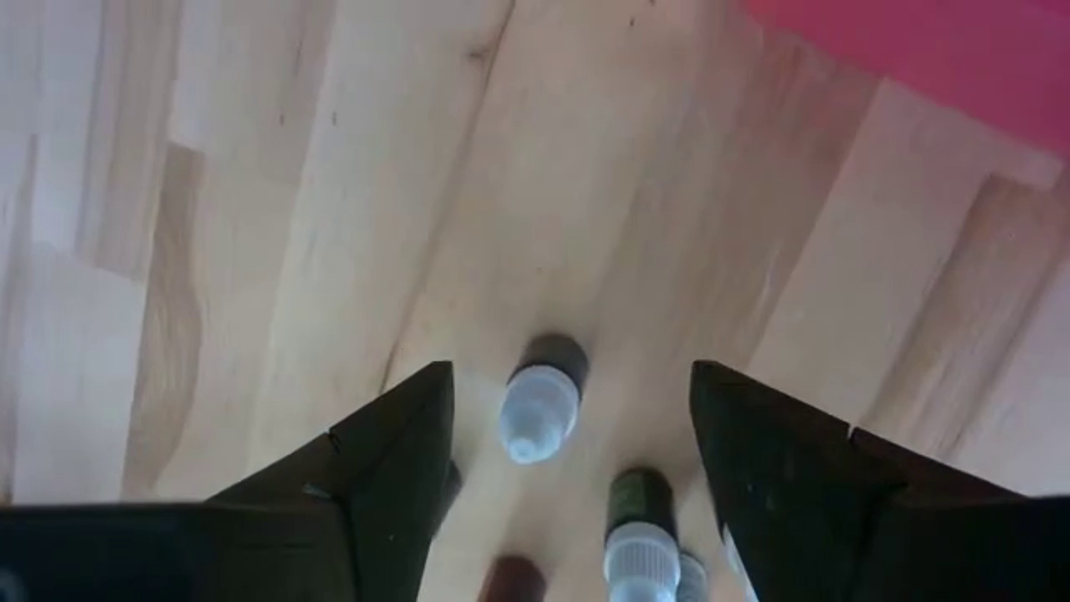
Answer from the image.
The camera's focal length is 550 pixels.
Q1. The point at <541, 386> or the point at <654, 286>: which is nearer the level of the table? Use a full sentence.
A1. Of the point at <541, 386> and the point at <654, 286>, the point at <654, 286> is lower.

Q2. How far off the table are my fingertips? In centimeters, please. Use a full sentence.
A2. The tool tip's height over the table is 4.1 centimetres.

